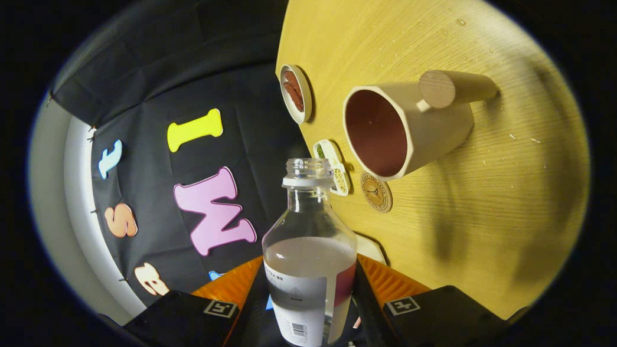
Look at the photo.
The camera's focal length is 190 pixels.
> the camera and point column 415, row 189 more than 27 in apart?
no
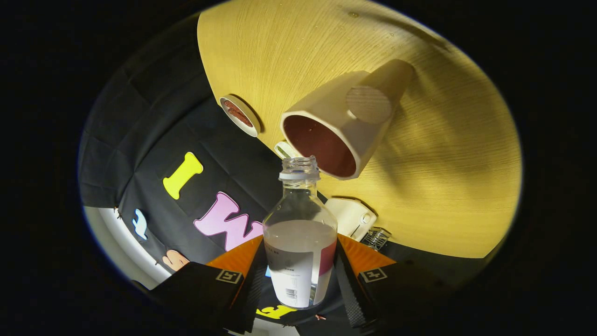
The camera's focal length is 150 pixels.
> the camera and point column 244, row 176 more than 20 in apart?
yes
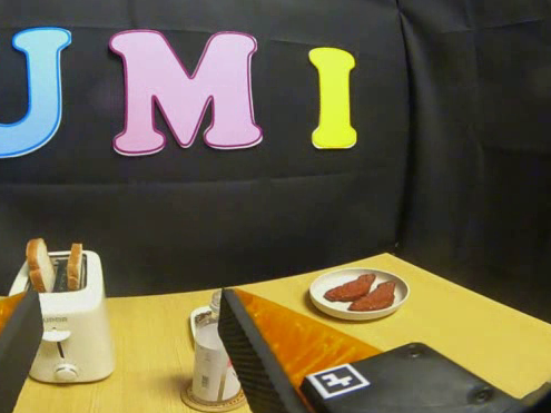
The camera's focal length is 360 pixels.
> the camera and the white toaster at column 71, row 332 more than 22 in apart?
no
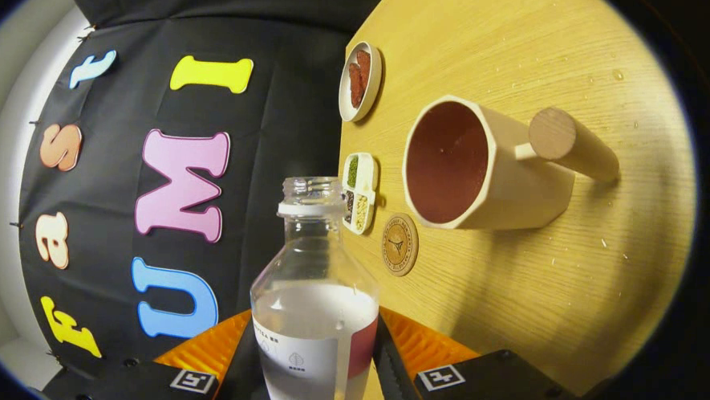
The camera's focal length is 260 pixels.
> the camera and point column 494, row 107 more than 22 in apart?
no
